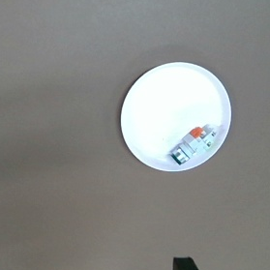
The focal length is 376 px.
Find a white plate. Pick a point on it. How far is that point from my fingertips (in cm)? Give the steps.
Where the fingertips would meet: pixel (62, 265), depth ≈ 16.4 cm
White plate: pixel (175, 116), depth ≈ 63.3 cm
Ahead = object depth − fingertip depth = 63.3 − 16.4 = 46.9 cm
Right of the fingertips ≈ 16.0 cm
Down from the fingertips ≈ -8.1 cm
Straight-line distance = √(ahead² + right² + down²) = √(46.9² + 16.0² + (-8.1)²) = 50.2 cm
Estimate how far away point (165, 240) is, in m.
0.692
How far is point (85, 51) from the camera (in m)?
0.609
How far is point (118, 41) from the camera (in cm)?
60.7
